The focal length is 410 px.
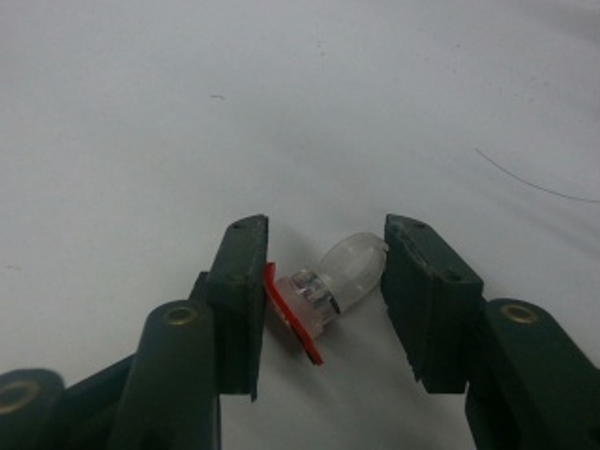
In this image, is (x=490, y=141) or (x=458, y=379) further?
(x=490, y=141)

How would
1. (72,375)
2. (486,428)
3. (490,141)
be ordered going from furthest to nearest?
1. (490,141)
2. (72,375)
3. (486,428)

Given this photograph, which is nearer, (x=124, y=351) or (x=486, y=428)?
(x=486, y=428)

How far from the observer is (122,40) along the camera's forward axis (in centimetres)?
15.0

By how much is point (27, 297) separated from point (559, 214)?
0.508ft

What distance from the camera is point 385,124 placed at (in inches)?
5.16

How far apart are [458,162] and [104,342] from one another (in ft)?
0.377

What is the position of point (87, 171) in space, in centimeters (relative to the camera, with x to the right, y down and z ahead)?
(-6.9, -1.7, 13.0)

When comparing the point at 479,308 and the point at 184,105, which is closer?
the point at 479,308

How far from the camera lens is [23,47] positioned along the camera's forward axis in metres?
0.151

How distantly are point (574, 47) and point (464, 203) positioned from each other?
72mm

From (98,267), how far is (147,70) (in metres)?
0.073

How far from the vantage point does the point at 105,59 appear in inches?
5.78

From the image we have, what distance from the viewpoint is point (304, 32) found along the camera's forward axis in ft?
0.482

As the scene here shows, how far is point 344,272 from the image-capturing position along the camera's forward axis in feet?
0.297

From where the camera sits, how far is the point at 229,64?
143 millimetres

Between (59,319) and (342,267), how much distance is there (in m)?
0.082

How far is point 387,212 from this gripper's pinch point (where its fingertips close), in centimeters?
2.3

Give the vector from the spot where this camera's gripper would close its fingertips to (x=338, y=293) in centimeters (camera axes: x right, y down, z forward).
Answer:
(0.2, 0.9, -2.2)

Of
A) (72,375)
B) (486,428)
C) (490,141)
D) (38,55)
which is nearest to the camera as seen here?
(486,428)

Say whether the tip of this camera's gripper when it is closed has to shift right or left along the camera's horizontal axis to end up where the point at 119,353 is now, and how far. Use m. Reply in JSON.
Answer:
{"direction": "left", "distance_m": 0.055}

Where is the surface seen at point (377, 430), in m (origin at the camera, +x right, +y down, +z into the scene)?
(0.019, 0.050, 0.099)

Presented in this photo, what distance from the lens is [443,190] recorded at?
0.400ft

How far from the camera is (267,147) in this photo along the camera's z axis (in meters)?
0.130

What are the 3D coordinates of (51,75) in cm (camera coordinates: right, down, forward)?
(-9.1, -5.4, 14.5)

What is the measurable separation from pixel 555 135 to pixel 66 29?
17.8cm

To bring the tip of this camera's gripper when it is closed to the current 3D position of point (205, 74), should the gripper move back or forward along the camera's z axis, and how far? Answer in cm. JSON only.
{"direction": "forward", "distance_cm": 2.9}
